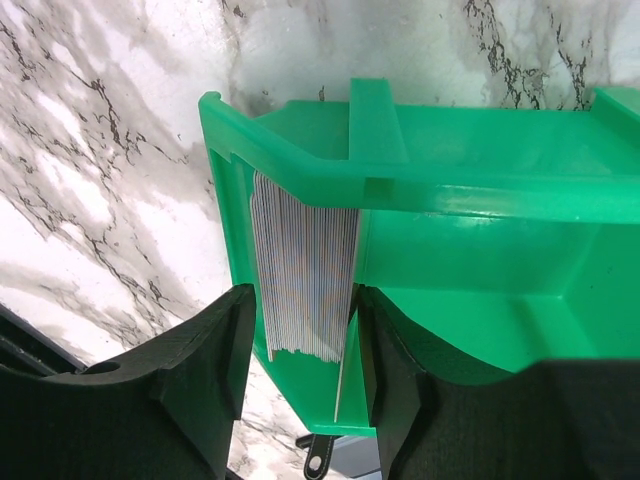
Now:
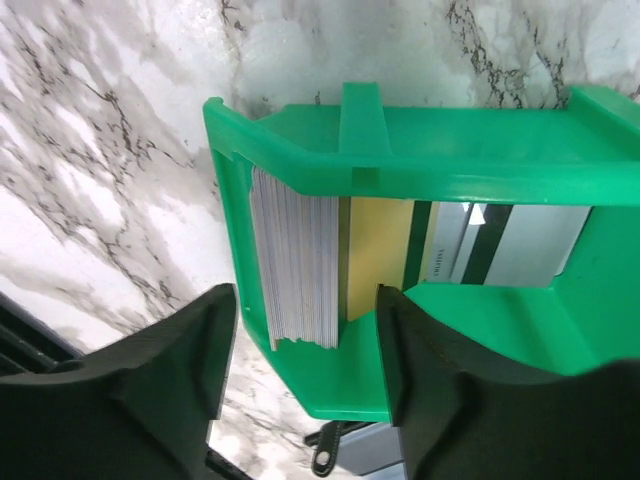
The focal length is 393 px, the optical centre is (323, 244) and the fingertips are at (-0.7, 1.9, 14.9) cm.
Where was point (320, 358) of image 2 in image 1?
[319, 371]
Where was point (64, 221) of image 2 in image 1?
[47, 216]
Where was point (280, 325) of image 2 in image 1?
[279, 336]
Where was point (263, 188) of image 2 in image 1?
[265, 195]
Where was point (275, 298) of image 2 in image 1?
[274, 307]
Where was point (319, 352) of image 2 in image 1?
[318, 365]
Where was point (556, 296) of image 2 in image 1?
[565, 304]
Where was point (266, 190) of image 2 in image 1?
[268, 197]
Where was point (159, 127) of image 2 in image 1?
[150, 119]
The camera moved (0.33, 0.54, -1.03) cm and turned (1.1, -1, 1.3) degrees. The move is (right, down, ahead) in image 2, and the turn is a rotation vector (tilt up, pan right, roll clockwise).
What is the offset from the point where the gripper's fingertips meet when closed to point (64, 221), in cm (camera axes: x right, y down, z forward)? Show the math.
Match in image 1: (47, 216)
Lens distortion: small
With the camera's turn undone = (47, 216) rotated by (-1.1, 1, -1.3) degrees = (57, 230)
Disparity in y = 230 - 221 = 9 px, too small to triangulate
Depth ≈ 21.2 cm
Right of the camera ≈ -14.2 cm
Down from the camera ≈ -1.3 cm
From the fingertips = (right, down, depth) - fingertips = (-14.2, -1.3, 21.2) - (-0.7, 1.9, 14.9) = (-13.5, -3.2, 6.3) cm
Between the fingers? no
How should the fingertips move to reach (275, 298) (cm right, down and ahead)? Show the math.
Match in image 1: (274, 307)
Lens distortion: small
With the camera's turn undone = (274, 307) rotated by (-1.1, 1, -1.3) degrees = (282, 316)
Disparity in y = 316 - 298 = 18 px
Pixels from centre = 316 - 244 = 72 px
Depth = (focal length · move down - pixels from centre · move ahead) / disparity = (393 · 0.54 - 72 · (-1.03)) / 18 = (212.22 - (-74.16)) / 18 = 286.38 / 18 = 15.9 cm
Right of the camera = (x - centre x) · depth / focal length = (275 - 323) · 15.9 / 393 = -1.9 cm
Down from the camera = (y - centre y) · depth / focal length = (298 - 244) · 15.9 / 393 = 2.2 cm
From the fingertips = (right, down, depth) - fingertips = (-1.9, 2.2, 15.9) - (-0.7, 1.9, 14.9) = (-1.2, 0.3, 1.0) cm
Between the fingers? yes
